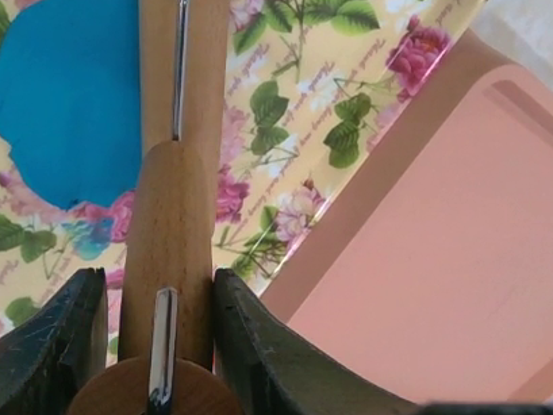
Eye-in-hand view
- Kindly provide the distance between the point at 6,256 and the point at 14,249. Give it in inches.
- 0.2in
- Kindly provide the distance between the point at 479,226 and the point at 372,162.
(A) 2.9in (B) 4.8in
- (B) 4.8in
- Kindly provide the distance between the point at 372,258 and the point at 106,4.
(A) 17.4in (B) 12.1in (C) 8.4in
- (C) 8.4in
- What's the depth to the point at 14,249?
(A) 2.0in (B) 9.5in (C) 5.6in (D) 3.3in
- (B) 9.5in
